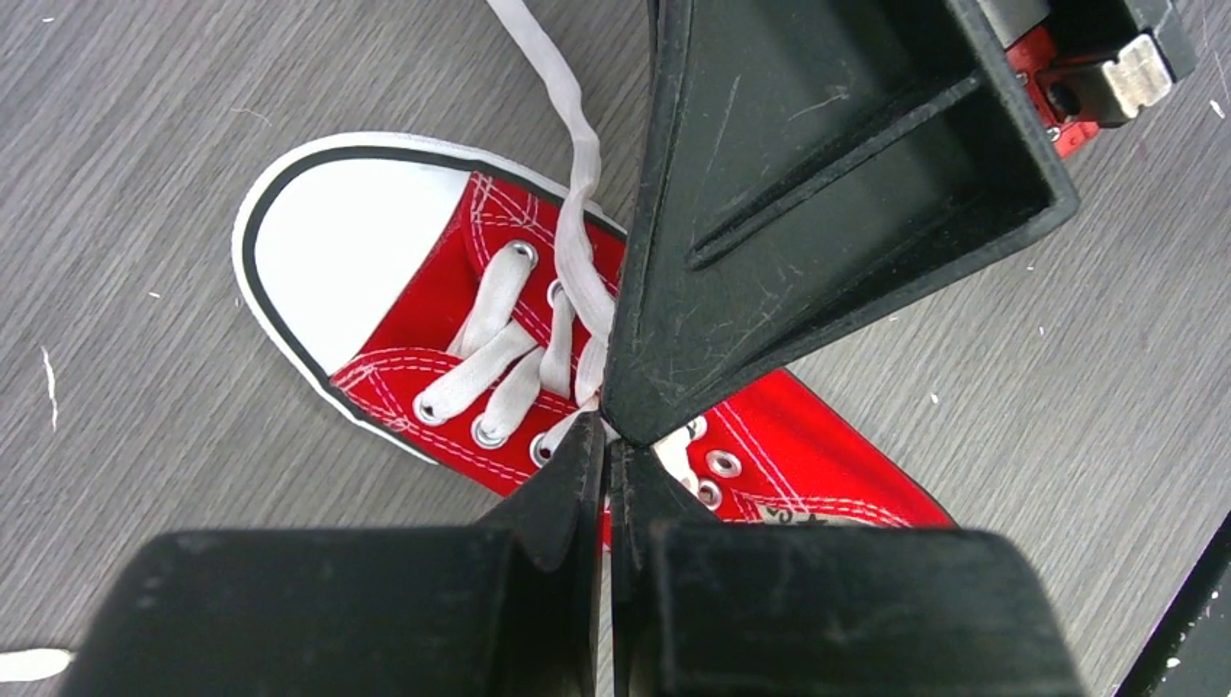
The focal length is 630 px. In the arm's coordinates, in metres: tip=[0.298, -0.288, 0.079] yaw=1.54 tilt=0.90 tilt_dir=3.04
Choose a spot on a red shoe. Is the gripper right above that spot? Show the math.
Red shoe: pixel (395, 225)
Where the gripper would land: (587, 408)
Gap right in the image ≈ -0.053 m
Gap up in the image ≈ 0.050 m
Image right, in the arm's axes = (cos(yaw), sin(yaw)) = (cos(1.54), sin(1.54)) = (0.031, 1.000)
Image up, in the arm's axes = (-sin(yaw), cos(yaw)) = (-1.000, 0.031)
Move = gap right × image right + gap up × image up = -0.053 × (0.031, 1.000) + 0.050 × (-1.000, 0.031) = (-0.052, -0.051) m
Target = tip + move = (0.298, -0.288) + (-0.052, -0.051) = (0.246, -0.339) m
Distance to move = √((-0.052)² + (-0.051)²) = 0.073 m
Lined up (within 0.02 m)? 0.073 ≥ 0.02, so no
